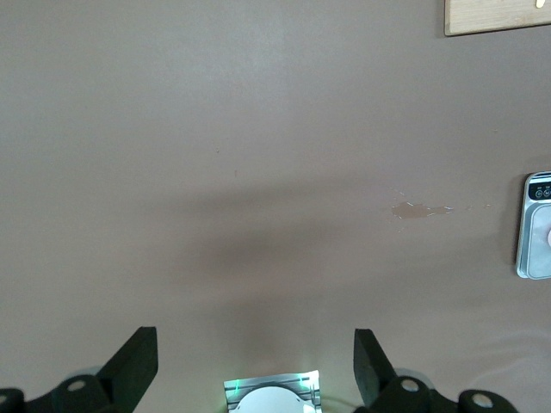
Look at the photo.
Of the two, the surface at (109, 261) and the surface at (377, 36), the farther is the surface at (109, 261).
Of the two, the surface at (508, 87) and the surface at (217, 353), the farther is the surface at (217, 353).
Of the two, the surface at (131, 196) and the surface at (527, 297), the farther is the surface at (527, 297).
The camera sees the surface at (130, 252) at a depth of 58.9 centimetres.
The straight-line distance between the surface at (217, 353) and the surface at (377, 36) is 63.4 centimetres.
